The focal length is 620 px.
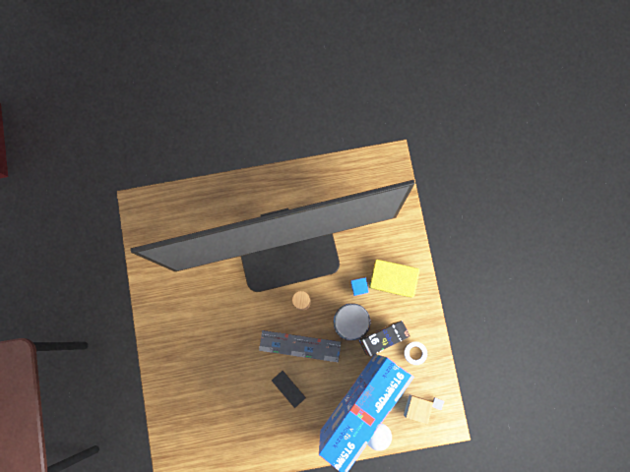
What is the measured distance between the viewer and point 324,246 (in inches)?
56.50

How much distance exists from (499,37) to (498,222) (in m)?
0.760

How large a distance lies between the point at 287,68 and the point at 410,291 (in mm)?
1406

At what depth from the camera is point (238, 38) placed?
8.280 ft

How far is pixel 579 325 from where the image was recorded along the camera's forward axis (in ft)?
7.564

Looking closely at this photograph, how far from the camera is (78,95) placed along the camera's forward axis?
8.195 feet

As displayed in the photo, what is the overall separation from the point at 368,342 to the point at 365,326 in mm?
79

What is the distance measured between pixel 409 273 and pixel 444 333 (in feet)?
0.521

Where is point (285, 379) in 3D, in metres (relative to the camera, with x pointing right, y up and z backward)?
(-0.065, -0.319, -1.379)

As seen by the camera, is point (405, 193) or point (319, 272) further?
point (319, 272)

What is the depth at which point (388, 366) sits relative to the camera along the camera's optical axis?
1104mm

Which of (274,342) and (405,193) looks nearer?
(405,193)

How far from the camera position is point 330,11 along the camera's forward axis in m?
2.535

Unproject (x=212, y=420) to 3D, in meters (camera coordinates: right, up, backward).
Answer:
(-0.230, -0.413, -1.386)

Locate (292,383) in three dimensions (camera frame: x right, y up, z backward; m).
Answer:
(-0.049, -0.327, -1.377)

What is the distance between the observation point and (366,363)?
1.399 metres

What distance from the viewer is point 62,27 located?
254.9 cm

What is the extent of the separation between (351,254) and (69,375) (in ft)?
4.640

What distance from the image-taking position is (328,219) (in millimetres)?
1202

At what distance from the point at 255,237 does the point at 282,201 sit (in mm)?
283
